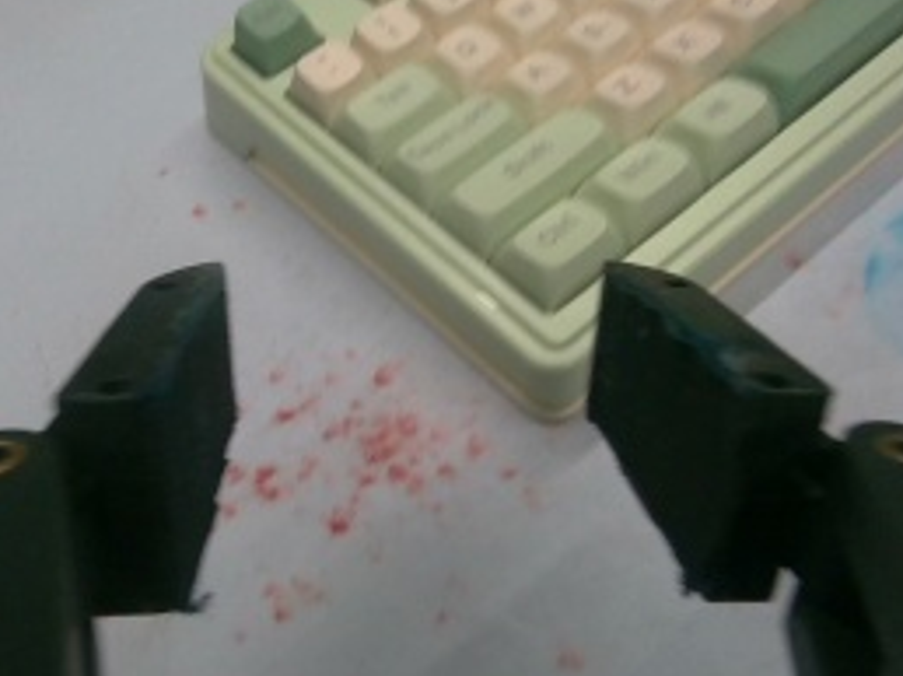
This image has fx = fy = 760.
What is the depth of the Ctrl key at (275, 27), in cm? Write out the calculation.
Physical span ≈ 1.9 cm
Edges: (245, 59), (296, 7)
Span in pixels = √((296 - 245)² + (59 - 7)²) = 73 px
Depth = focal length × physical span / span in pixels = 760 × 1.9 / 73 = 19.8 cm
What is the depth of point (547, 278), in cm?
14.9
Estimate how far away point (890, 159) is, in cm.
18.0
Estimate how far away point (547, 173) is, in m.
0.16
